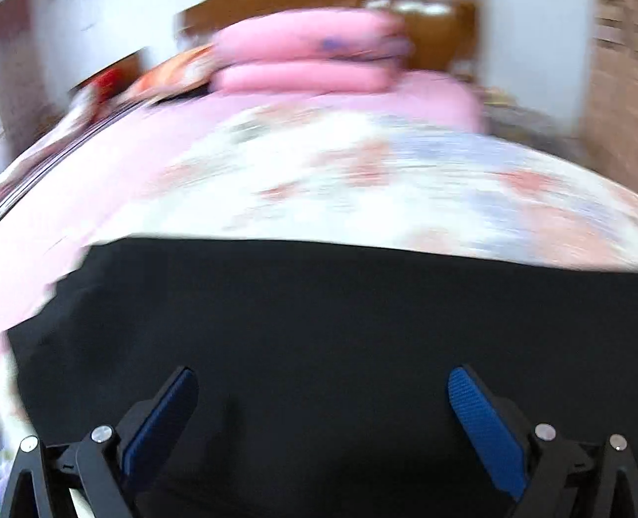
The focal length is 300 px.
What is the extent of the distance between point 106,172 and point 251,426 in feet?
2.888

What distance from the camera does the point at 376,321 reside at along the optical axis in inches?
6.59

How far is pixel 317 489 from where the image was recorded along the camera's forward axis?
106 millimetres

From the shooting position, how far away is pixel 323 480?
109 mm

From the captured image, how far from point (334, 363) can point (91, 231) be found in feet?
1.907

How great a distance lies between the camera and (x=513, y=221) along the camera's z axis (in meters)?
0.240

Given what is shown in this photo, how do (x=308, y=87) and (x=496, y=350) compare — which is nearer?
(x=496, y=350)

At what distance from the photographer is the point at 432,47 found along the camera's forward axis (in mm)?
1106

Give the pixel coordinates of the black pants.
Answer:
(350, 335)

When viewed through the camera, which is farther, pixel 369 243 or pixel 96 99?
pixel 96 99

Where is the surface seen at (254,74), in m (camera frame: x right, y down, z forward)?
(-0.237, -0.689, 0.970)

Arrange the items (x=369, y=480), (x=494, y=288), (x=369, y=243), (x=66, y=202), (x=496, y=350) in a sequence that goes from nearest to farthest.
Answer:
(x=369, y=480) < (x=496, y=350) < (x=494, y=288) < (x=369, y=243) < (x=66, y=202)

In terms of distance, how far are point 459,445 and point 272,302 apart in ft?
0.435

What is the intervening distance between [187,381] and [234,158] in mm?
326

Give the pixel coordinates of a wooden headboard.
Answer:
[434, 22]

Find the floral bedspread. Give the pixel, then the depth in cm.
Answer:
(375, 186), 29.3 cm

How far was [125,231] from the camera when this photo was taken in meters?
0.285

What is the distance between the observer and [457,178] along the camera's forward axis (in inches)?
11.71

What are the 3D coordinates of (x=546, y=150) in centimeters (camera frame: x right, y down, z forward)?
(97.2, -49.6, 99.2)

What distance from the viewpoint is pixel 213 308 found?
18.3 cm
